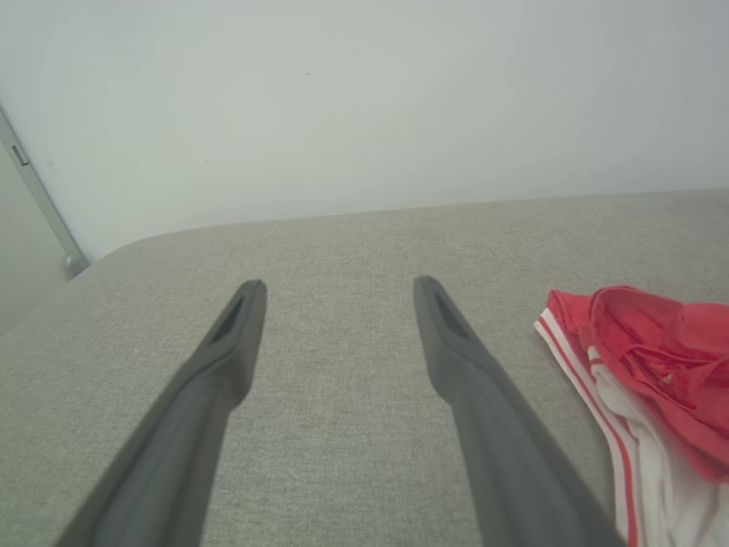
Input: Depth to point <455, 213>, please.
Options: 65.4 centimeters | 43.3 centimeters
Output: 43.3 centimeters
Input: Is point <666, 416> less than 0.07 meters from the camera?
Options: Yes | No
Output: No
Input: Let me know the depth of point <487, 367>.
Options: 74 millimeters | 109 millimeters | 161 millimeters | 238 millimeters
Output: 74 millimeters
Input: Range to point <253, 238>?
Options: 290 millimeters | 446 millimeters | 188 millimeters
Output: 446 millimeters
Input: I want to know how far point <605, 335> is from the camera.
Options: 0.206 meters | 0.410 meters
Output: 0.206 meters
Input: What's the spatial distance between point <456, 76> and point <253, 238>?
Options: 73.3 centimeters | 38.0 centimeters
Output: 38.0 centimeters
